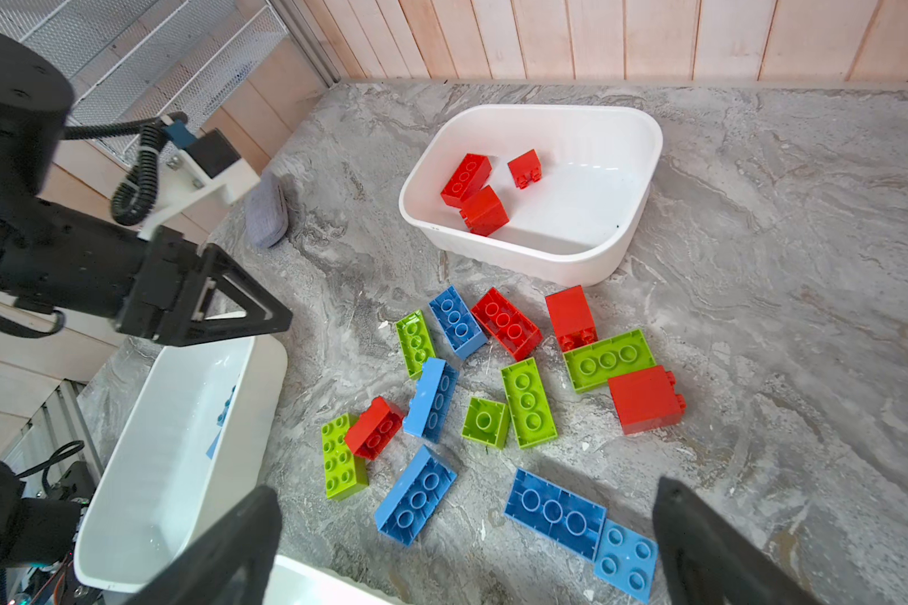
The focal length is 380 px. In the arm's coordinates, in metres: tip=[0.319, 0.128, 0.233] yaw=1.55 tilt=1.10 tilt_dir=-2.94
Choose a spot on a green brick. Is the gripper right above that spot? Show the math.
Green brick: pixel (526, 397)
Spot straight below the gripper: (576, 539)
Offset right in the image ≈ -0.026 m
Offset up in the image ≈ 0.094 m
Image right, in the arm's axes = (cos(yaw), sin(yaw)) = (cos(1.55), sin(1.55)) = (0.021, 1.000)
Image up, in the arm's axes = (-sin(yaw), cos(yaw)) = (-1.000, 0.021)
Move = offset right × image right + offset up × image up = -0.026 × (0.021, 1.000) + 0.094 × (-1.000, 0.021) = (-0.095, -0.024) m
New position = tip + move = (0.319, 0.128) + (-0.095, -0.024) = (0.224, 0.104) m
Length of the move = √((-0.095)² + (-0.024)²) = 0.098 m
Lined up (within 0.02 m)? 0.098 ≥ 0.02, so no
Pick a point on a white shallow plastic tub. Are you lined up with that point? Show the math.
White shallow plastic tub: pixel (564, 239)
Spot straight below the gripper: (576, 539)
Offset right in the image ≈ 0.027 m (measured in the arm's xy plane; from this camera angle, the point appears left of the landing spot)
Offset up in the image ≈ 0.241 m
Image right, in the arm's axes = (cos(yaw), sin(yaw)) = (cos(1.55), sin(1.55)) = (0.021, 1.000)
Image up, in the arm's axes = (-sin(yaw), cos(yaw)) = (-1.000, 0.021)
Move = offset right × image right + offset up × image up = 0.027 × (0.021, 1.000) + 0.241 × (-1.000, 0.021) = (-0.240, 0.032) m
New position = tip + move = (0.319, 0.128) + (-0.240, 0.032) = (0.079, 0.160) m
Length of the move = √((-0.240)² + 0.032²) = 0.242 m
Lined up (within 0.02 m)? 0.242 ≥ 0.02, so no
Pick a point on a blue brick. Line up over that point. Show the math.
Blue brick: pixel (424, 482)
Spot straight below the gripper: (576, 539)
Offset right in the image ≈ -0.111 m
Offset up in the image ≈ 0.038 m
Image right, in the arm's axes = (cos(yaw), sin(yaw)) = (cos(1.55), sin(1.55)) = (0.021, 1.000)
Image up, in the arm's axes = (-sin(yaw), cos(yaw)) = (-1.000, 0.021)
Move = offset right × image right + offset up × image up = -0.111 × (0.021, 1.000) + 0.038 × (-1.000, 0.021) = (-0.040, -0.110) m
New position = tip + move = (0.319, 0.128) + (-0.040, -0.110) = (0.279, 0.018) m
Length of the move = √((-0.040)² + (-0.110)²) = 0.117 m
Lined up already (within 0.02 m)? 0.117 ≥ 0.02, so no
